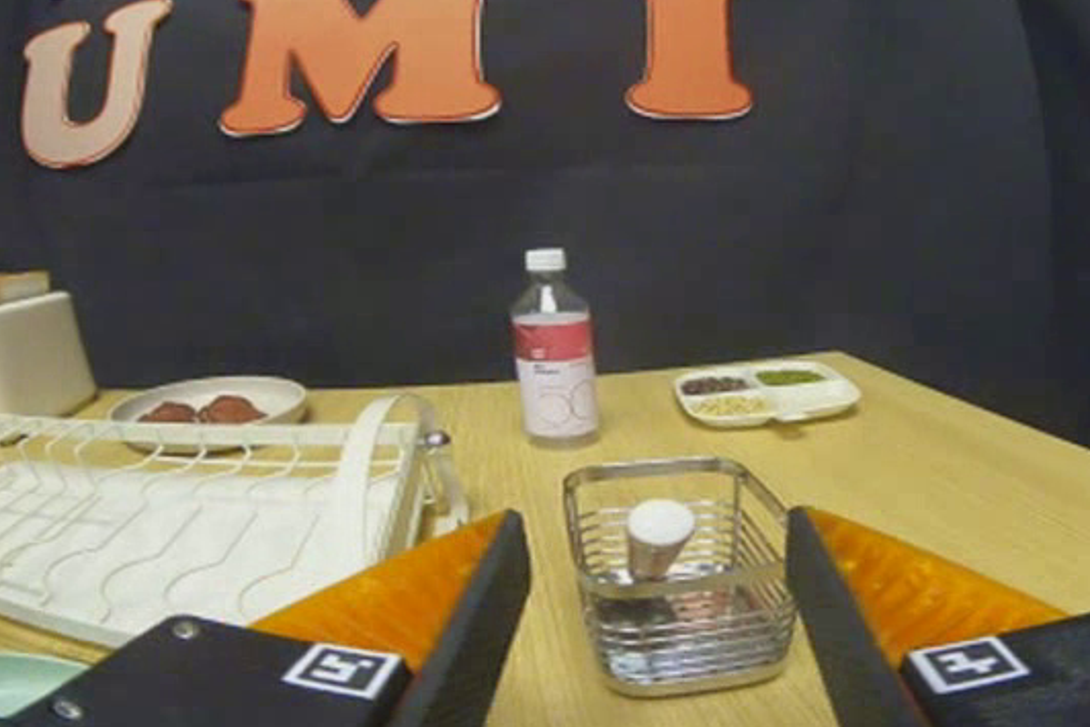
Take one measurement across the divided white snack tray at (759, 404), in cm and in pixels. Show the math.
True size: about 16.2 cm
Edges: (677, 399), (853, 385)
Size in the image = sqrt((853 - 677)^2 + (399 - 385)^2) = 177 px
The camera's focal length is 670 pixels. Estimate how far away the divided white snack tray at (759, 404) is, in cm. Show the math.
Depth = focal length * true size / size in the image = 670 * 16.2 / 177 = 61.3 cm
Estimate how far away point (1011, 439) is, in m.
0.461
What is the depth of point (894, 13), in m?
0.811
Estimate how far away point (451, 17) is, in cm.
70.8
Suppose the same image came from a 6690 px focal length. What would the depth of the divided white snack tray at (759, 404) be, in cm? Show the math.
Depth = focal length * true size / size in the image = 6690 * 16.2 / 177 = 612.3 cm
